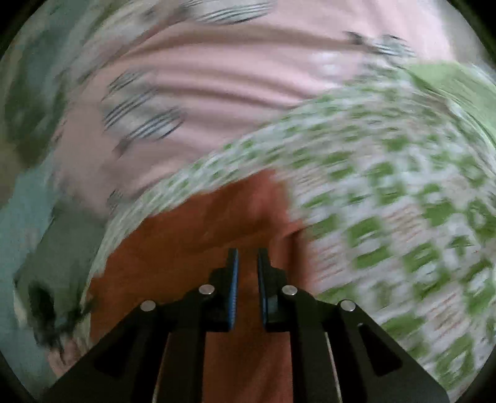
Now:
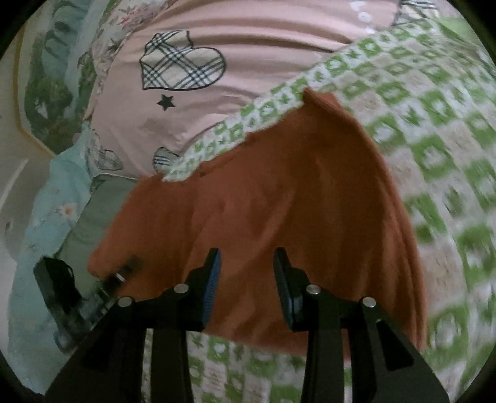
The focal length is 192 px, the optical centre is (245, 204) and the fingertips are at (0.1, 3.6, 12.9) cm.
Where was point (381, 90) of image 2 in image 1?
[326, 162]
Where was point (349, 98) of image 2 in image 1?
[290, 170]
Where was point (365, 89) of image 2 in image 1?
[309, 159]
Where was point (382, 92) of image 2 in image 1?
[326, 164]
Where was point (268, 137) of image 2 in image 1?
[211, 199]
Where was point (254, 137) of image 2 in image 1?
[198, 197]
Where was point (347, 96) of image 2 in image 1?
[288, 167]
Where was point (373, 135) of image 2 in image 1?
[305, 216]
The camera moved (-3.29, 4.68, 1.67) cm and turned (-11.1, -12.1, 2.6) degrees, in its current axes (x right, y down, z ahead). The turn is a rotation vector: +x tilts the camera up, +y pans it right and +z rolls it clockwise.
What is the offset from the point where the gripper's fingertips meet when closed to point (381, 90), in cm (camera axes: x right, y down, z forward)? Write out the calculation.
In image 1: (326, 162)
Lens distortion: too large to triangulate
Depth by eye ≈ 16.3 cm
Right of the camera ≈ 17.1 cm
Down from the camera ≈ -14.4 cm
From the fingertips = (right, down, depth) − fingertips = (17.1, -14.4, 16.3) − (0.1, 3.6, 12.9) = (17.0, -18.0, 3.4) cm
Would closing now pinch that exact spot? no
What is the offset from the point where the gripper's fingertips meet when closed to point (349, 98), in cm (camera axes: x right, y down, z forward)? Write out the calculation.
In image 1: (290, 170)
Lens distortion: too large to triangulate
Depth by eye ≈ 20.0 cm
Right of the camera ≈ 13.9 cm
Down from the camera ≈ -14.2 cm
From the fingertips = (right, down, depth) − fingertips = (13.9, -14.2, 20.0) − (0.1, 3.6, 12.9) = (13.8, -17.8, 7.1) cm
Would closing now pinch that exact spot? no
